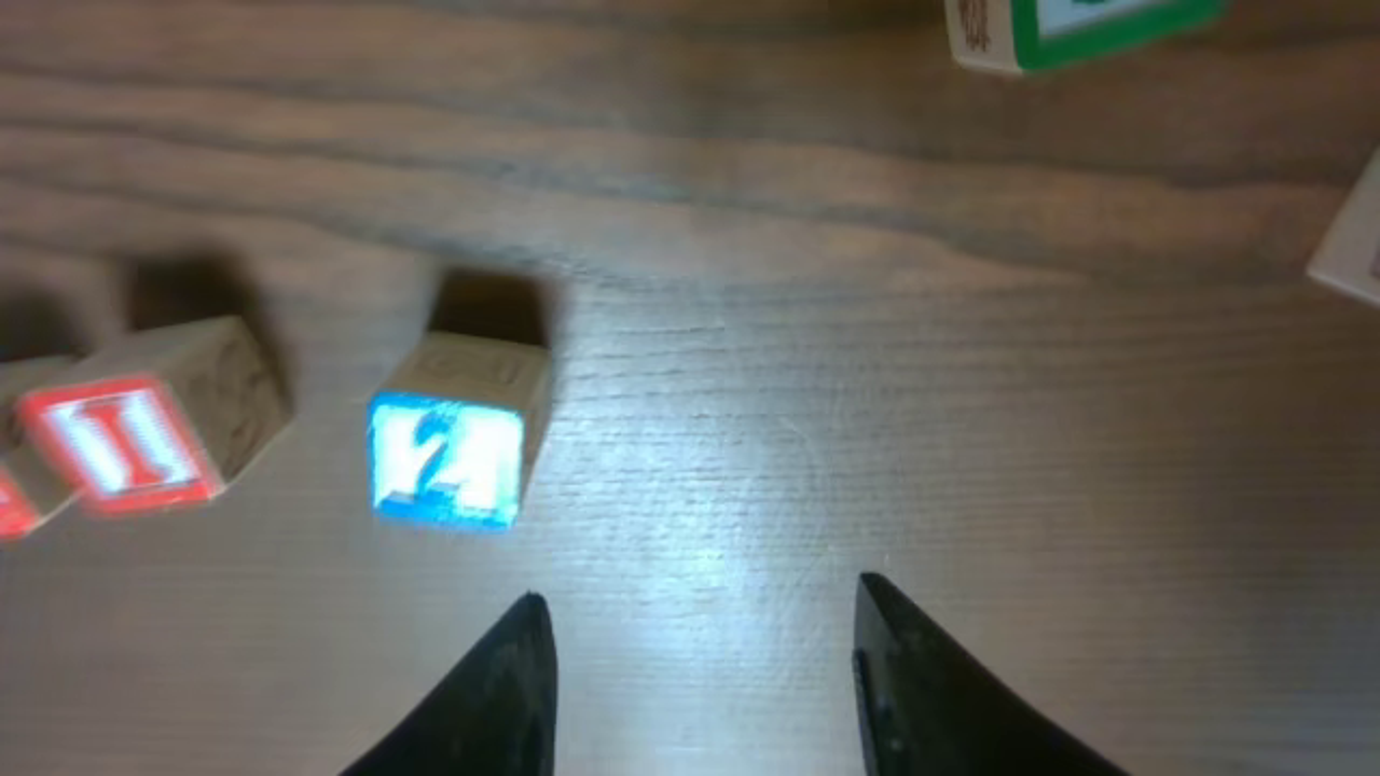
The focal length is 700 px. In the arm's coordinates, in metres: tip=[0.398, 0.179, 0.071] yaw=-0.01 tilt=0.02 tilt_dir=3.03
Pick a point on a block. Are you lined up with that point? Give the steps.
Block: pixel (156, 419)
Where the gripper would land: (691, 393)
Gap right in the picture: about -0.105 m
Gap up in the picture: about 0.008 m (measured in the arm's xy plane; from this camera angle, the point appears below the landing spot)
Picture right, in the arm's axes = (cos(yaw), sin(yaw)) = (cos(-0.01), sin(-0.01)) = (1.000, -0.010)
Picture up, in the arm's axes = (-sin(yaw), cos(yaw)) = (0.010, 1.000)
Move = gap right * picture right + gap up * picture up = -0.105 * (1.000, -0.010) + 0.008 * (0.010, 1.000) = (-0.105, 0.009) m
Goal = tip + move = (0.398, 0.179) + (-0.105, 0.009) = (0.293, 0.188) m
Distance to move = sqrt((-0.105)^2 + 0.009^2) = 0.105 m
Lined up (within 0.02 m)? 0.105 >= 0.02, so no
